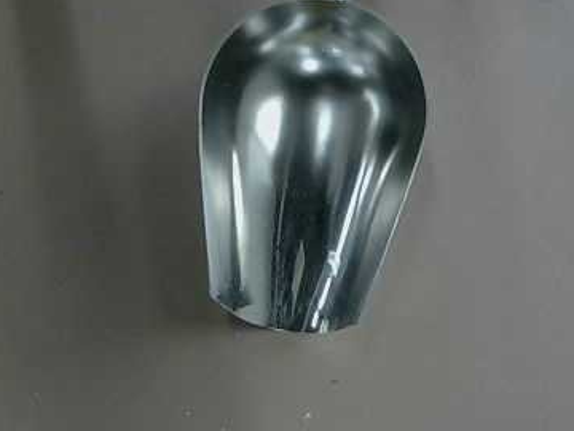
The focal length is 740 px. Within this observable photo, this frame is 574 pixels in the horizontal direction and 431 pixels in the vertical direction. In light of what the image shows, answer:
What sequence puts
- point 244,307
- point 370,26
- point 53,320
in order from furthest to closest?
point 53,320 → point 244,307 → point 370,26

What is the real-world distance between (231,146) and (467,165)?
113 mm

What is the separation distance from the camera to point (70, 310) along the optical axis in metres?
0.355

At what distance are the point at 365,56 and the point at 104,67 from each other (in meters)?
0.131

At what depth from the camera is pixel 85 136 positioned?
36.1 cm

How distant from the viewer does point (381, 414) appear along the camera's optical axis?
341 mm

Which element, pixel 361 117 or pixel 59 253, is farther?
pixel 59 253

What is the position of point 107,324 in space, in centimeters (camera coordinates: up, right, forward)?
(-5.2, -8.5, 35.3)

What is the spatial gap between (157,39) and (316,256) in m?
0.132

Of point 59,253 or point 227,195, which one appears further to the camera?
point 59,253

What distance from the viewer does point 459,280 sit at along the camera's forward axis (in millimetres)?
342

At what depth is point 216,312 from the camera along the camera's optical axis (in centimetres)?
35.0

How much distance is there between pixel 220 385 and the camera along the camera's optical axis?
34.7cm

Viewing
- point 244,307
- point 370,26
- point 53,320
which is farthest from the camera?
point 53,320

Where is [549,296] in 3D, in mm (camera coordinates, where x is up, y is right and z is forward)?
(-38, 123, 339)

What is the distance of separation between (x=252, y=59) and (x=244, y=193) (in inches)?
2.25

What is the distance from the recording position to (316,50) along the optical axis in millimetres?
315

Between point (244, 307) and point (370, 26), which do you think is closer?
point (370, 26)

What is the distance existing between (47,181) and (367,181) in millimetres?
155

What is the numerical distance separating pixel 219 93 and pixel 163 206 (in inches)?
2.71

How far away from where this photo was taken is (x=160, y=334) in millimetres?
351

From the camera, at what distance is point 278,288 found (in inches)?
13.05

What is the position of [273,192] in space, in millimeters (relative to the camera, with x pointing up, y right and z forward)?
(10, -6, 324)
